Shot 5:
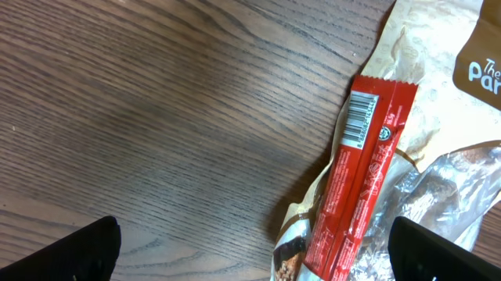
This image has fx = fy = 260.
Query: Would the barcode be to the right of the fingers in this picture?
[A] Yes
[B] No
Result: A
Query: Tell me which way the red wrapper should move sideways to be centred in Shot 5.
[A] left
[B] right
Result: A
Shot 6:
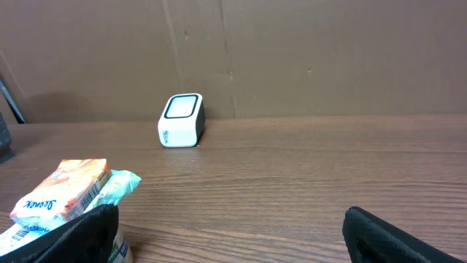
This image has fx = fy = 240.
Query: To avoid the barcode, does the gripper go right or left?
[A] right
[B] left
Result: A
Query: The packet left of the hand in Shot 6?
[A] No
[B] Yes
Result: B
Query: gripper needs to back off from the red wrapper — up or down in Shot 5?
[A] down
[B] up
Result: A
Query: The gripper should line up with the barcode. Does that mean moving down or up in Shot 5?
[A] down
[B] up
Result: B
